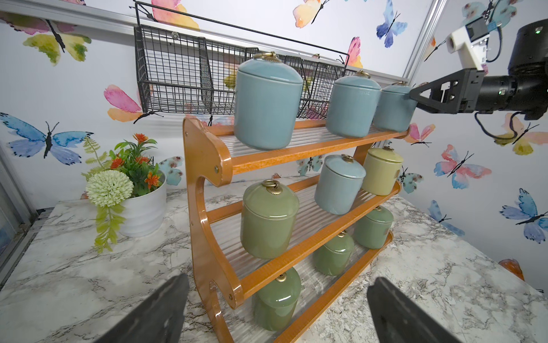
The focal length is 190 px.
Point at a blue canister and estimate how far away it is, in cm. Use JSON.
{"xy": [269, 82], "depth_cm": 18.8}
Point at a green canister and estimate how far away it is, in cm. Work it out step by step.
Location: (271, 201)
Opposite edges: (265, 258), (273, 179)
Size in pixels = sqrt((273 - 265)**2 + (258 - 179)**2) = 79 px
Actual size ~ 9.8 cm
Distance from the camera = focal length * actual size / size in pixels = 190 * 9.8 / 79 = 23.6 cm
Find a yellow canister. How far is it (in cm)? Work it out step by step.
Location: (383, 162)
Opposite edges: (373, 193), (388, 146)
Size in pixels = sqrt((388 - 373)**2 + (193 - 146)**2) = 49 px
Actual size ~ 10.9 cm
Distance from the camera = focal length * actual size / size in pixels = 190 * 10.9 / 49 = 42.3 cm
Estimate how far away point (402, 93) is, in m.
0.383
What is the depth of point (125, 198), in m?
0.348
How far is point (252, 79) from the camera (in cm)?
19.1
